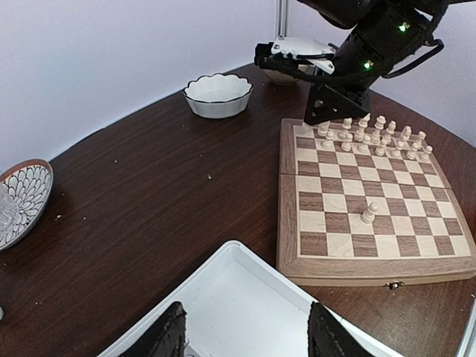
For this image, determine the depth of the white tray at pixel <245, 310>. (Unit: mm) -> around 233 mm
What's the approach distance from the fingertips to the white scalloped bowl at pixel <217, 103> in mm? -> around 391 mm
What move in the plane at right angles to the fingers makes the tool tip face the white scalloped bowl head-on in mm? -> left by 55 mm and up by 44 mm
